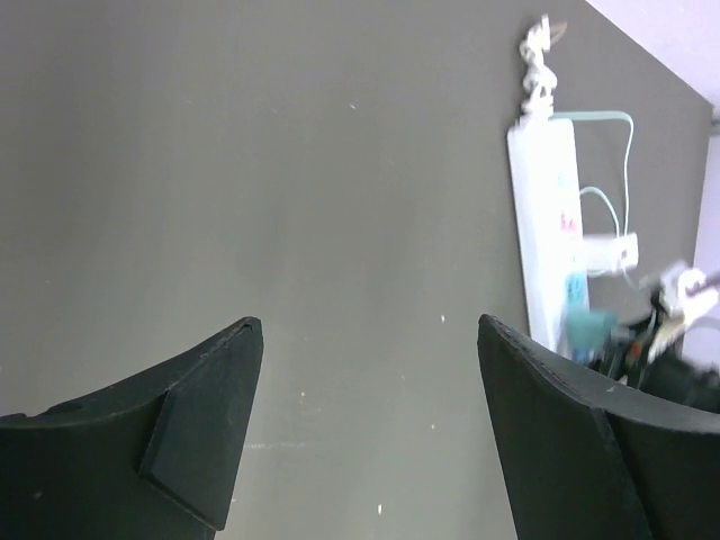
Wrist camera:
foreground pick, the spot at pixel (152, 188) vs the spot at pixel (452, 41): spot at pixel (152, 188)
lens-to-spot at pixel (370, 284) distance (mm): 386
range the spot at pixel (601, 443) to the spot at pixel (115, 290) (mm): 296
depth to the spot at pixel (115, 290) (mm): 284
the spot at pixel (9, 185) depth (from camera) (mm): 254
